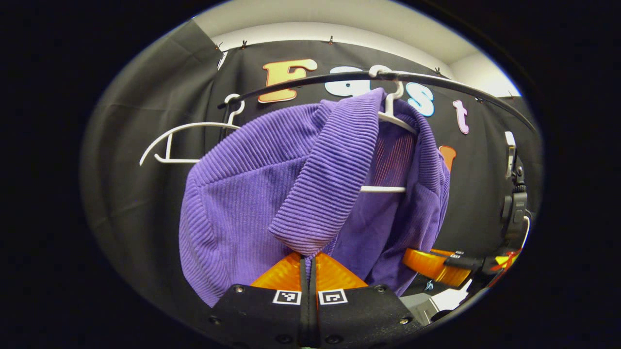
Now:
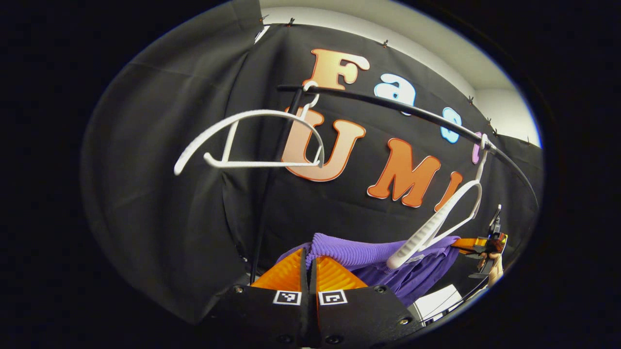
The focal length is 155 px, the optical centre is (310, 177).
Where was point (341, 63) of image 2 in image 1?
[290, 70]
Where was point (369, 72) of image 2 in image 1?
[318, 71]
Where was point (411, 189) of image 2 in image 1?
hidden
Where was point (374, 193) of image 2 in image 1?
hidden
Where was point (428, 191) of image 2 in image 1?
hidden
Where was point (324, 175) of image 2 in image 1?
hidden
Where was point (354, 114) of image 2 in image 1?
hidden
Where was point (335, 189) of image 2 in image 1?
hidden
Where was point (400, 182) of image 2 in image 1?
hidden
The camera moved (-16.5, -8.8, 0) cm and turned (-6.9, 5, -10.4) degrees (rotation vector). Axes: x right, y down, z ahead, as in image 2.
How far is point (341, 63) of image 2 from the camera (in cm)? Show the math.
Match in image 1: (290, 70)
Lens distortion: too large to triangulate
Depth by eye ≈ 49.0 cm
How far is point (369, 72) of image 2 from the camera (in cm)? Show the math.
Match in image 1: (318, 71)
Lens distortion: too large to triangulate
Depth by eye ≈ 49.8 cm
